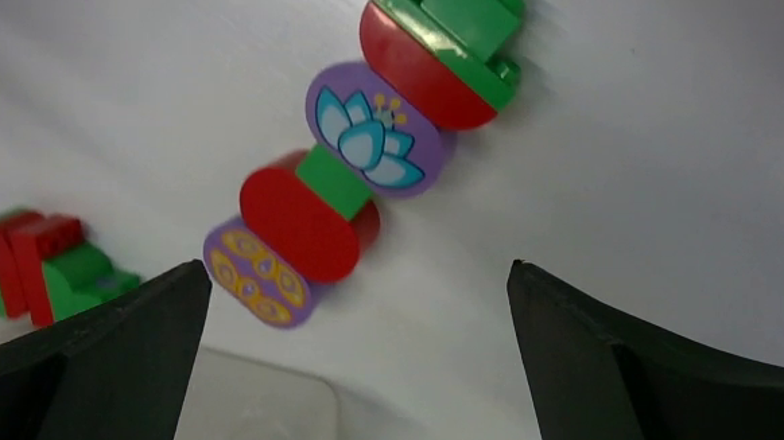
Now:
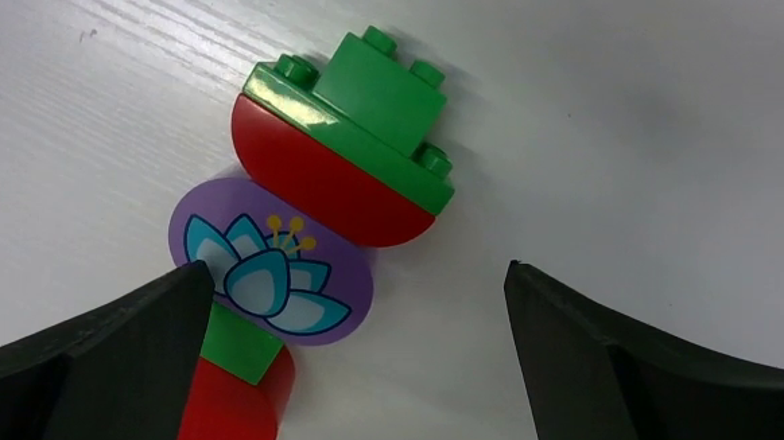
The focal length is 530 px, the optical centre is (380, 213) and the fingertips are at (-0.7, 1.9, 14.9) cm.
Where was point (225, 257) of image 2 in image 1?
[341, 121]
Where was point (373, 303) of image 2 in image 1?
[444, 172]
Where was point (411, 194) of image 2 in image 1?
[482, 93]
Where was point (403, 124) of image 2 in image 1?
[484, 37]
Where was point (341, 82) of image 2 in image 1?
[443, 0]
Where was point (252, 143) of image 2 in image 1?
[372, 39]
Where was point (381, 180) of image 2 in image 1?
[461, 79]
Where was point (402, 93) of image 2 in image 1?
[487, 14]
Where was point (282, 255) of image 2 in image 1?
[381, 125]
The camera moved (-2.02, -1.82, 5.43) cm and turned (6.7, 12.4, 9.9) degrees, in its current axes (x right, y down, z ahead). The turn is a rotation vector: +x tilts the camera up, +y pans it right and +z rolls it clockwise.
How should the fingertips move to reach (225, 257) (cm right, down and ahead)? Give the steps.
Match in image 1: (341, 121)
Lens distortion: small
Corrected for the turn = (341, 121) rotated by (-6.7, -12.4, -9.9) degrees = (213, 200)
Shift in y = 200 - 257 = -57 px
Pixels from centre = 200 - 213 = -13 px
Depth = (focal length * move down - pixels from centre * move ahead) / shift = (530 * (-1.82) - (-13) * 5.43) / (-57) = (-964.6 - (-70.59)) / (-57) = -894.01 / (-57) = 15.7 cm
Right of the camera = (x - centre x) * depth / focal length = (225 - 380) * 15.7 / 530 = -4.6 cm
Down from the camera = (y - centre y) * depth / focal length = (257 - 213) * 15.7 / 530 = 1.3 cm
Offset = (right, down, depth) - fingertips = (-4.6, 1.3, 15.7) - (-0.7, 1.9, 14.9) = (-3.9, -0.6, 0.8) cm
Between the fingers? maybe
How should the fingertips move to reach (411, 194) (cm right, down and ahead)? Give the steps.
Match in image 1: (482, 93)
Lens distortion: small
Corrected for the turn = (482, 93) rotated by (-6.7, -12.4, -9.9) degrees = (350, 153)
Shift in x = 350 - 411 = -61 px
Pixels from centre = 350 - 380 = -30 px
Depth = (focal length * move right - pixels from centre * move ahead) / shift = (530 * (-2.02) - (-30) * 5.43) / (-61) = (-1070.6 - (-162.9)) / (-61) = -907.7 / (-61) = 14.9 cm
Right of the camera = (x - centre x) * depth / focal length = (411 - 380) * 14.9 / 530 = 0.9 cm
Down from the camera = (y - centre y) * depth / focal length = (194 - 213) * 14.9 / 530 = -0.5 cm
Offset = (right, down, depth) - fingertips = (0.9, -0.5, 14.9) - (-0.7, 1.9, 14.9) = (1.6, -2.4, 0.0) cm
Between the fingers? no
